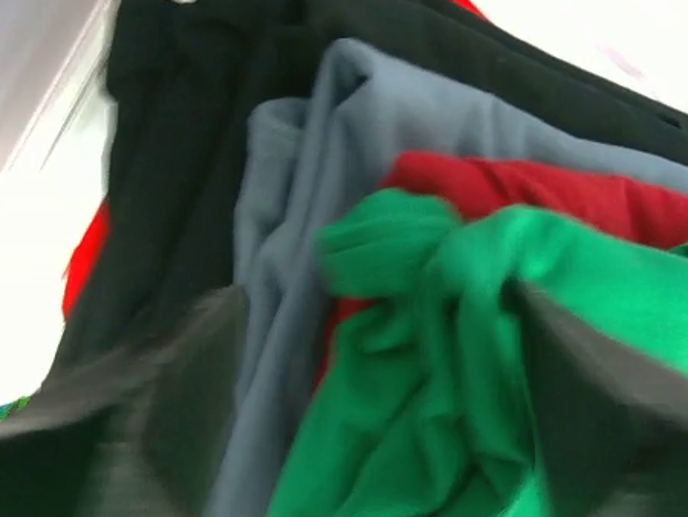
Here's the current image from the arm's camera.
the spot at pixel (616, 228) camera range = 7.2 inches
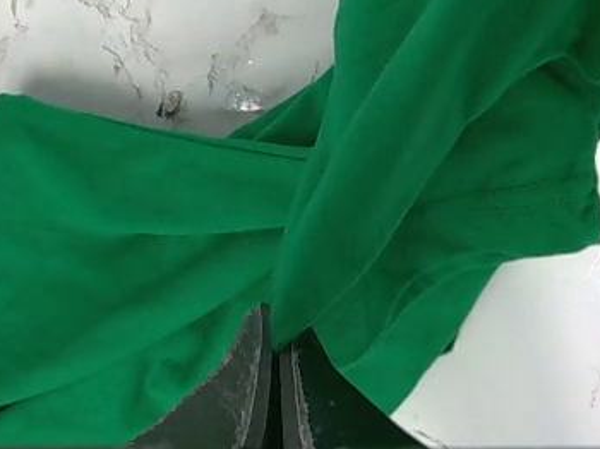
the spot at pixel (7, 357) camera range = 11.1 inches
